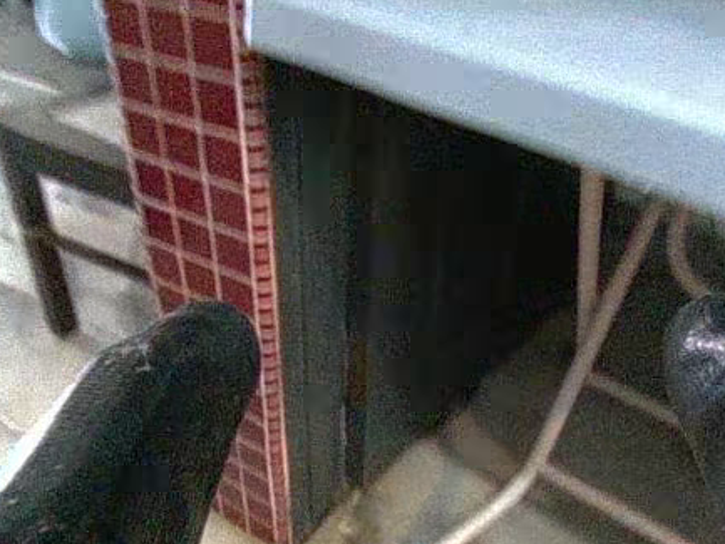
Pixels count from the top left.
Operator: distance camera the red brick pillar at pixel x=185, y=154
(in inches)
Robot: The camera is 24.6 in from the red brick pillar at pixel x=185, y=154.
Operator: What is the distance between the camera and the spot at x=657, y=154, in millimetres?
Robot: I'd say 334 mm.
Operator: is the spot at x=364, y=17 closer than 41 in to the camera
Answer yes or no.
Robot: Yes.
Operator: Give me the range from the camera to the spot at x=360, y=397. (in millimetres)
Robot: I'd estimate 870 mm.
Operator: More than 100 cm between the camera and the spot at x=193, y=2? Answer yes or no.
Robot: No.
